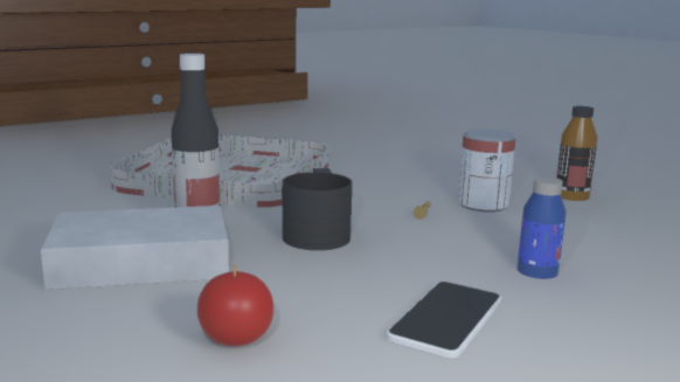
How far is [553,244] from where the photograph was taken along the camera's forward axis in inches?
31.30

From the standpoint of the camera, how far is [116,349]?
618 millimetres

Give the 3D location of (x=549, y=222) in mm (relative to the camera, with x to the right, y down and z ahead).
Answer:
(229, 35, 787)

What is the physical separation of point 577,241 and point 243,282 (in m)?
0.500

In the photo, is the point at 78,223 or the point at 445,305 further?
the point at 78,223

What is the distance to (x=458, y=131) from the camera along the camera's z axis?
1593mm

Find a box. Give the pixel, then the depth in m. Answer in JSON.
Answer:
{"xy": [134, 247], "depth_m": 0.741}

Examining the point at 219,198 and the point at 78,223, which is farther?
the point at 219,198

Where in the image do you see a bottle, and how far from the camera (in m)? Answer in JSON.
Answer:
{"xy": [194, 140], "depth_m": 0.857}

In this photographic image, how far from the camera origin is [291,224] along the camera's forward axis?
0.871m

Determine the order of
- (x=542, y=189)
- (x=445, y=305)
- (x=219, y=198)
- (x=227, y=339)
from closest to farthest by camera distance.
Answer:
(x=227, y=339) < (x=445, y=305) < (x=542, y=189) < (x=219, y=198)

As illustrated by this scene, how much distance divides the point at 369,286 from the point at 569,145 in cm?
47.5

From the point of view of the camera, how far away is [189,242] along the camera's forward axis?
2.474ft

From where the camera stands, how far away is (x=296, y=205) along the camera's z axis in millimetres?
858

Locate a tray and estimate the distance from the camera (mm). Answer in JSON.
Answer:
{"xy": [234, 167], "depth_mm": 1233}

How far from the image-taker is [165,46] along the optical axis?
68.97 inches

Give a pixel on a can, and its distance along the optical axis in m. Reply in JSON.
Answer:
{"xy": [486, 169], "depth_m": 1.014}

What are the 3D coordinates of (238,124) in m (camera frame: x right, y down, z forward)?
(-0.235, -0.155, 1.623)

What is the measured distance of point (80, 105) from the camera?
160.5cm

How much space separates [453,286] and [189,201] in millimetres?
346

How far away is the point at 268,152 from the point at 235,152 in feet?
0.220
